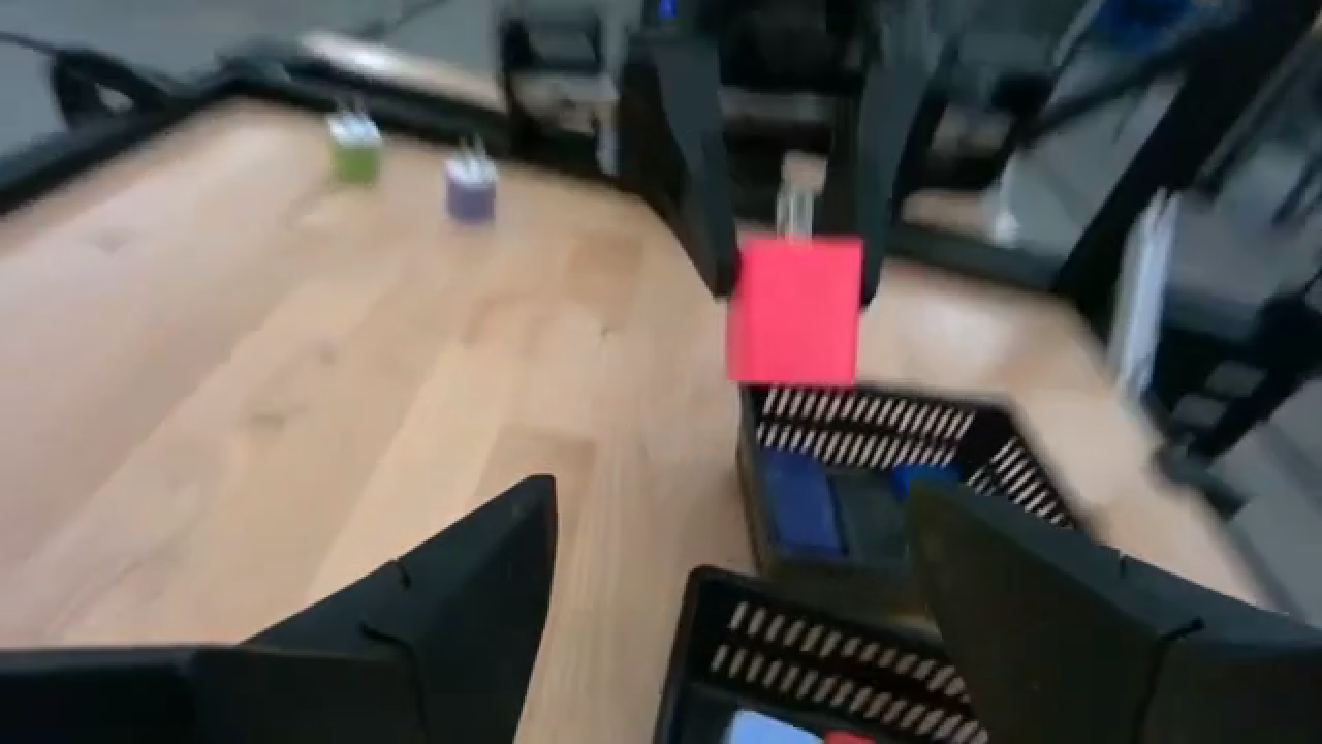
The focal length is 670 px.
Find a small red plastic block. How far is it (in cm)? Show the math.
Pixel: (792, 323)
Endpoints: (792, 382), (797, 240)
Apparent span = sqrt((797 - 792)^2 + (382 - 240)^2) = 142 px
Actual span ≈ 3.8 cm
Depth = focal length * actual span / apparent span = 670 * 3.8 / 142 = 17.9 cm
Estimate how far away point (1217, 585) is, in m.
0.366
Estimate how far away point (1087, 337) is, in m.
0.559
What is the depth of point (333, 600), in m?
0.066
